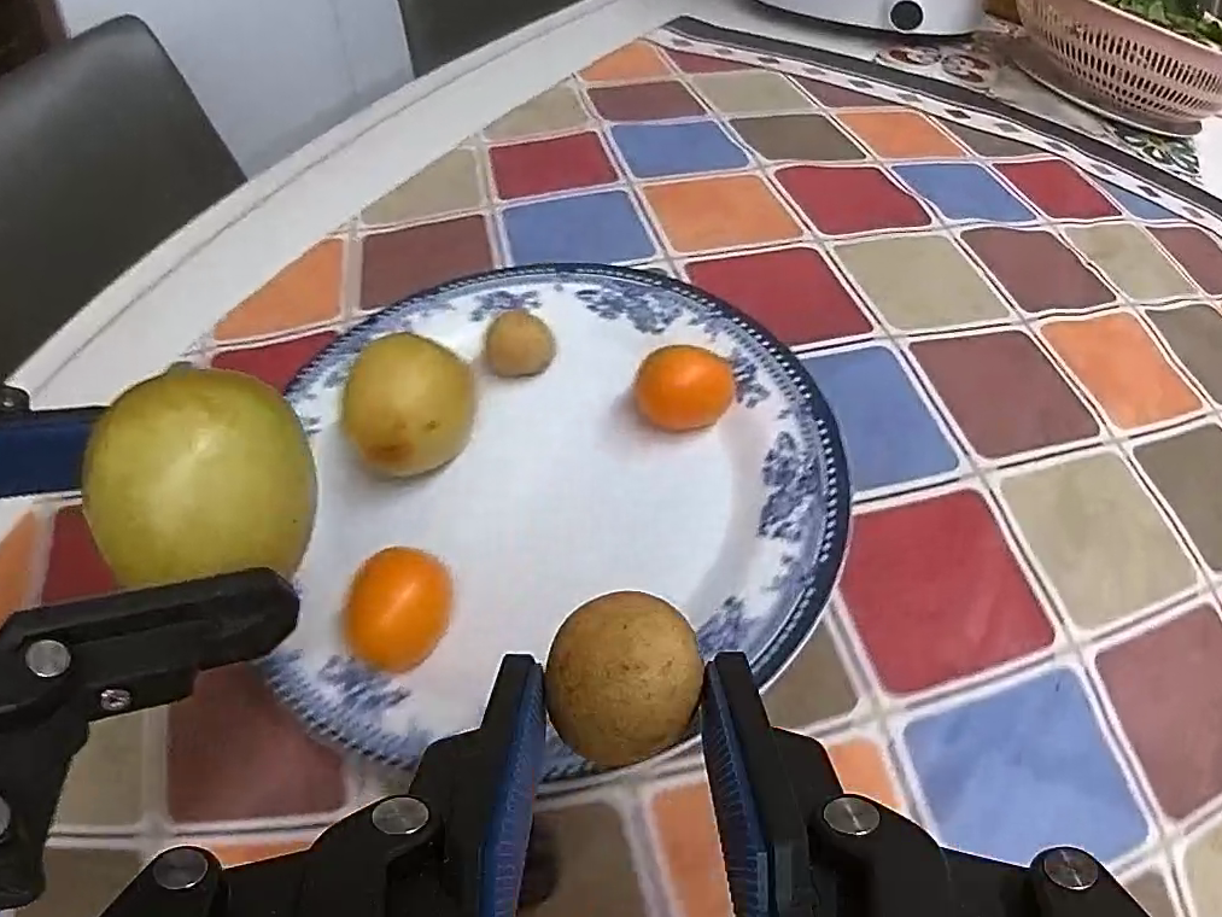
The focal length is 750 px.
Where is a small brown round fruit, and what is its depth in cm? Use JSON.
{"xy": [625, 678], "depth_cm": 10.8}
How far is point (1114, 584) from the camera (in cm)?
22.2
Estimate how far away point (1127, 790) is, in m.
0.177
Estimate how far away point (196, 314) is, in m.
0.337
